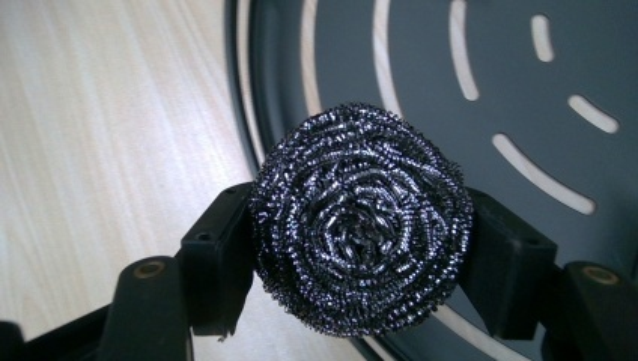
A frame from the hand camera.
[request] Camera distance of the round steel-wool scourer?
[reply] About 2.5 in.
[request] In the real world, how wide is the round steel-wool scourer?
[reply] roughly 1.8 in
